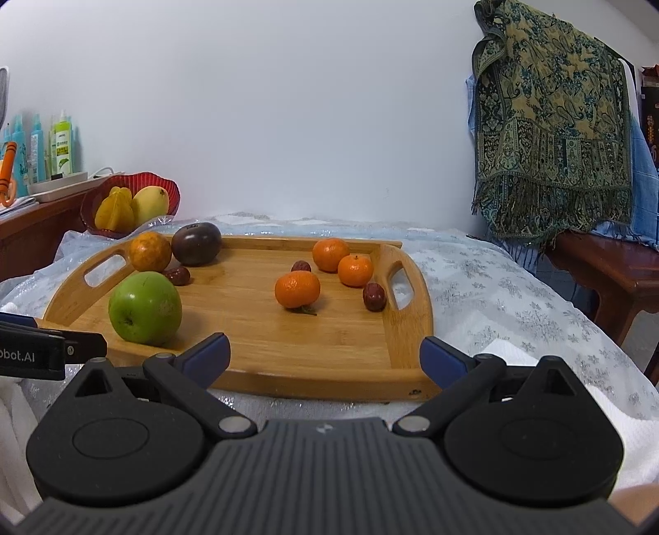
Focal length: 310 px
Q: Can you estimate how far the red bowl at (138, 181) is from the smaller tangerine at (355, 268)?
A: Estimated: 58.8 cm.
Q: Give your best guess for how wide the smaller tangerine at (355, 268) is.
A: About 3.7 cm.
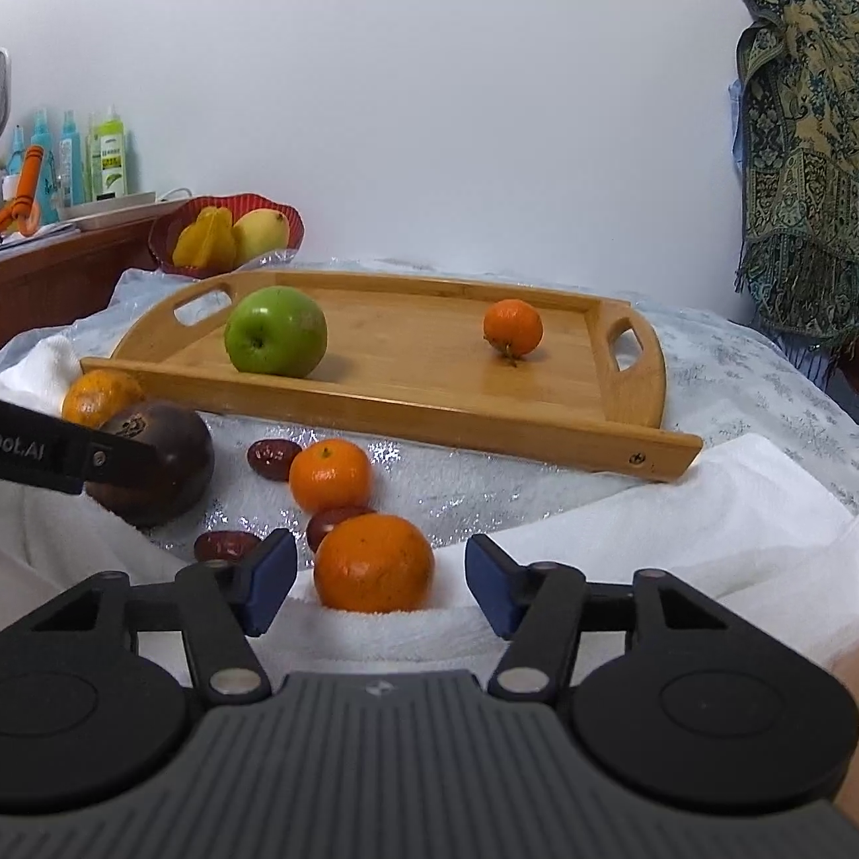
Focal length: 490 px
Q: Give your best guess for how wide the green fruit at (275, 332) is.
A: About 5.9 cm.
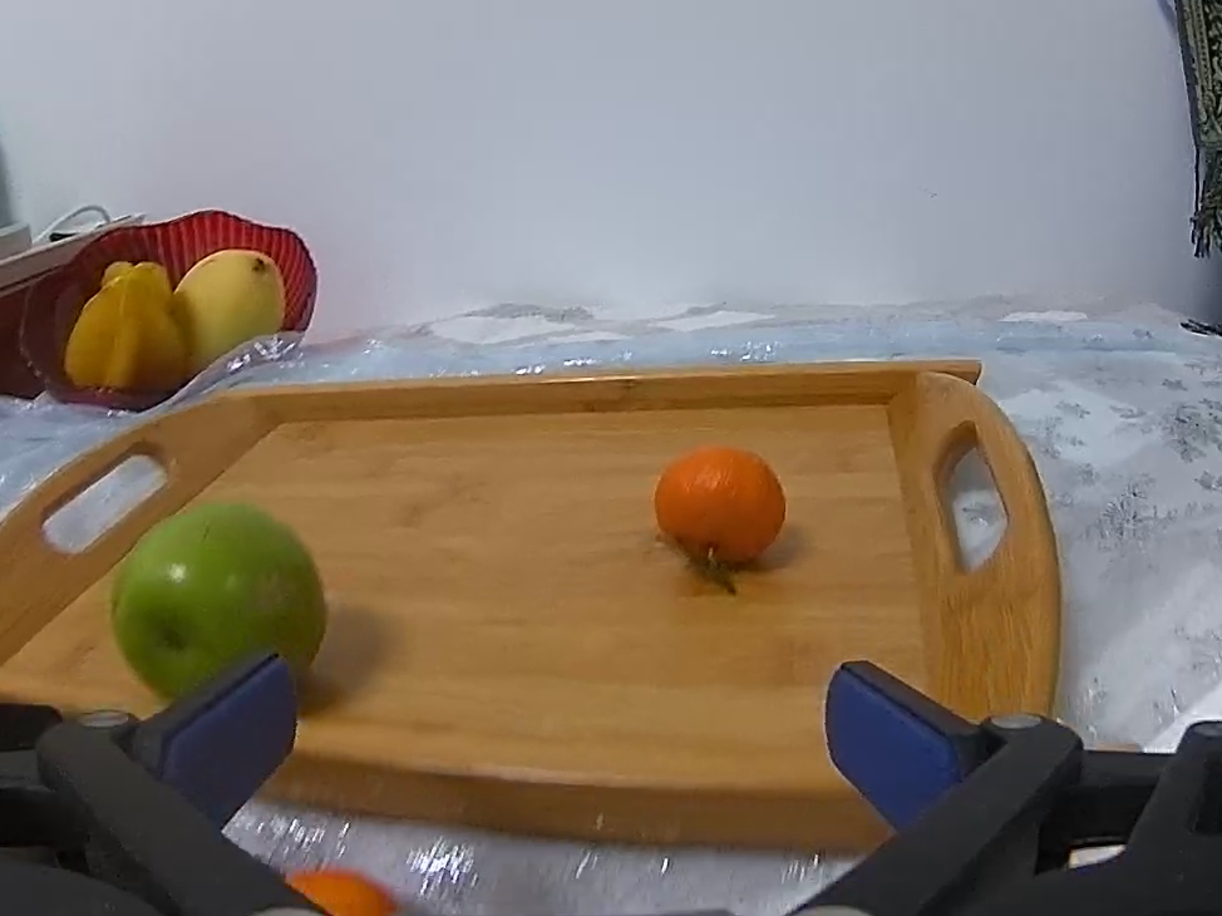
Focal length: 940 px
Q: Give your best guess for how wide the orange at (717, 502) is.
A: About 3.9 cm.
